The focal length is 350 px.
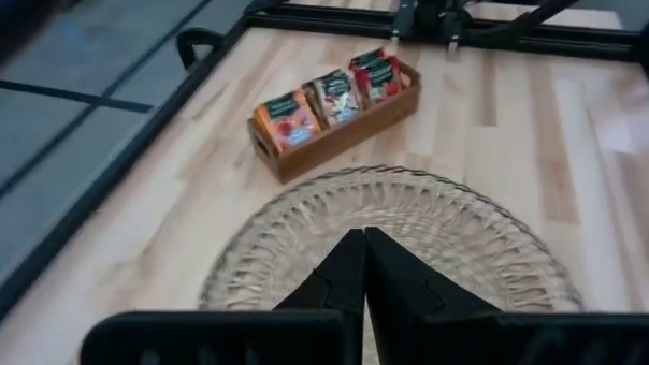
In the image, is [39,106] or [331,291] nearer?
[331,291]

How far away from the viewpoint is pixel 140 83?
2.102m

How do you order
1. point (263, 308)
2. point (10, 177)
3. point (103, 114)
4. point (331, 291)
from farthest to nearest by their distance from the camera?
point (103, 114), point (10, 177), point (263, 308), point (331, 291)

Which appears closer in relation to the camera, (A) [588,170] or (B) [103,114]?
(A) [588,170]

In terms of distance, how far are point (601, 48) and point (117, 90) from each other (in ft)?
7.441

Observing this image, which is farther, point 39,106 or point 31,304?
point 39,106

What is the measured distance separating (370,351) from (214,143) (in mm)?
355

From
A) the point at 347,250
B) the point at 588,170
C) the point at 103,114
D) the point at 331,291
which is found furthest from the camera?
the point at 103,114

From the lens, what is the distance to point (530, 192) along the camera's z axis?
42.3 cm

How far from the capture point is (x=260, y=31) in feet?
2.379

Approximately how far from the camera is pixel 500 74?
583mm

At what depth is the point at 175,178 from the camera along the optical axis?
0.476 m

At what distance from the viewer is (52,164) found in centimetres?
169.8

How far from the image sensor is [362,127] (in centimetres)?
47.7

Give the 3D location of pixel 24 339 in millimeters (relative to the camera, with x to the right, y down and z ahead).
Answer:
(-298, 156, 351)

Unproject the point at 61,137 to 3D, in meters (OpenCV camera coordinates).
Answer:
(-1.356, -0.230, 1.822)

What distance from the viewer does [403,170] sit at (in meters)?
0.457

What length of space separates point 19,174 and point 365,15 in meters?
1.827

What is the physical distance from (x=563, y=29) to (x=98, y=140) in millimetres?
1974

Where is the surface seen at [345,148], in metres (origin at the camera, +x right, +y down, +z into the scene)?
(0.029, -0.047, 0.483)

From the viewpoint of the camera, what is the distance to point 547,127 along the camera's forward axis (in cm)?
49.5

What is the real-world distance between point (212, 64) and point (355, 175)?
366mm

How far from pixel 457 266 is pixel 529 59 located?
1.485ft
